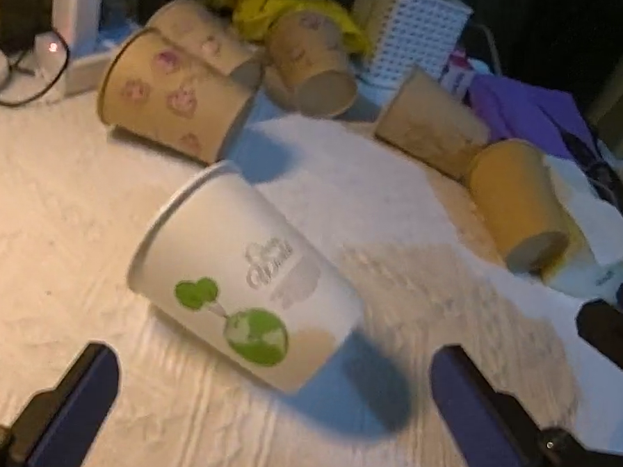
How long is the white paper cup located at (218,261) from one end to the other in millimetres? Leave out the unit. 82
Edge to edge, how wide is the white paper cup located at (218,261) in millimetres? Leave out the unit. 57
Which is closer to the camera if you compare the white basket and the white paper cup located at (218,261)? white paper cup
